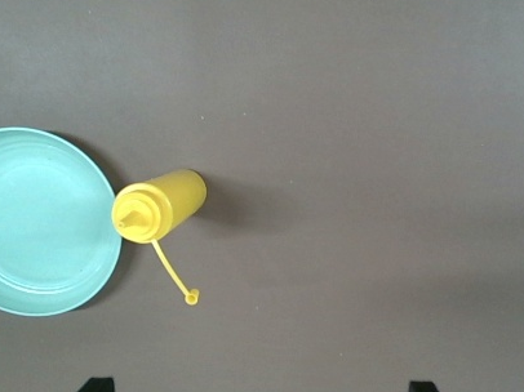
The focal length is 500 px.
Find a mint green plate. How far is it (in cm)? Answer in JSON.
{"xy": [27, 239], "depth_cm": 53.1}
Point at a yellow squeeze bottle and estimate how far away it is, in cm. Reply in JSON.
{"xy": [154, 206], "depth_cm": 37.2}
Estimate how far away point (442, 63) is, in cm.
49.2
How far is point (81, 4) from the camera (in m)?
0.49
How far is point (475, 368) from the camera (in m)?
0.55
